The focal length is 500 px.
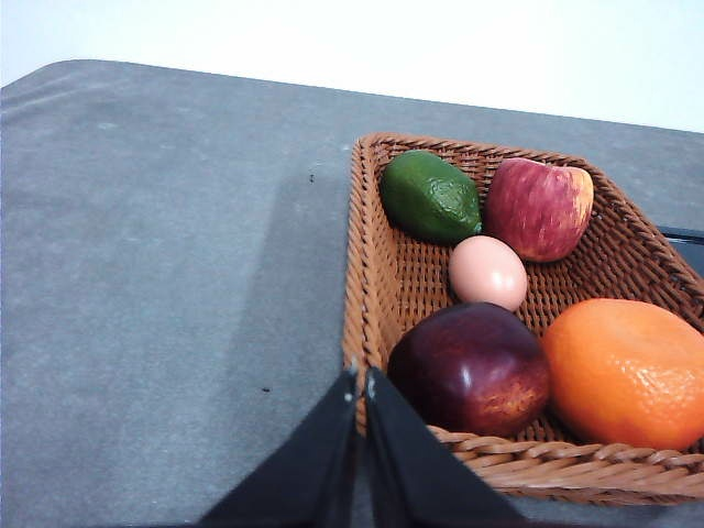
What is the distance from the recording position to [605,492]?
0.664 feet

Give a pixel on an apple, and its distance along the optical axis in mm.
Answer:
[538,206], 330 mm

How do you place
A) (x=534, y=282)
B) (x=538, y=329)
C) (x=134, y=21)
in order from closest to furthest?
1. (x=538, y=329)
2. (x=534, y=282)
3. (x=134, y=21)

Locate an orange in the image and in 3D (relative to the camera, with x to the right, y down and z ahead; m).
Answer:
(627,373), at (0.109, 0.046, 0.209)

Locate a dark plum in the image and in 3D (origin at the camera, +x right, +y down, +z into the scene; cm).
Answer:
(471,369), at (4.2, 4.2, 20.0)

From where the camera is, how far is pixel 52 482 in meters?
0.21

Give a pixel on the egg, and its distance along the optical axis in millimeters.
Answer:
(487,272), 291 millimeters

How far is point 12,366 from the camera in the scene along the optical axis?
0.827 feet

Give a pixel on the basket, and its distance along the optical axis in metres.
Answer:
[374, 276], 0.249 metres

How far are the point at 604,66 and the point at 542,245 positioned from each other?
476mm

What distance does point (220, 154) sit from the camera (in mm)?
483

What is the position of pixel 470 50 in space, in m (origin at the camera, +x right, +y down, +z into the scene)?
(0.139, -0.285, 0.671)

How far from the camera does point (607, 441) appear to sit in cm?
21.6

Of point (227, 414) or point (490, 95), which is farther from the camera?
point (490, 95)

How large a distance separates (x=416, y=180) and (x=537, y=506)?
215 millimetres

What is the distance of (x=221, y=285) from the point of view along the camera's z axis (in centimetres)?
32.5

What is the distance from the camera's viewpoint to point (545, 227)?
333mm

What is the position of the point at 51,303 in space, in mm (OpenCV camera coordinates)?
(-183, 23, 292)

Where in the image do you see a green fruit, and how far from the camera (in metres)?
[430, 196], 0.348 metres

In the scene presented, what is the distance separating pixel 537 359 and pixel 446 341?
40 mm

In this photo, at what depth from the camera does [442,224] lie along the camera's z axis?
0.35 meters

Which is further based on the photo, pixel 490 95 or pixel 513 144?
pixel 490 95

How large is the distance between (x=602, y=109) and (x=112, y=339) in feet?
2.30
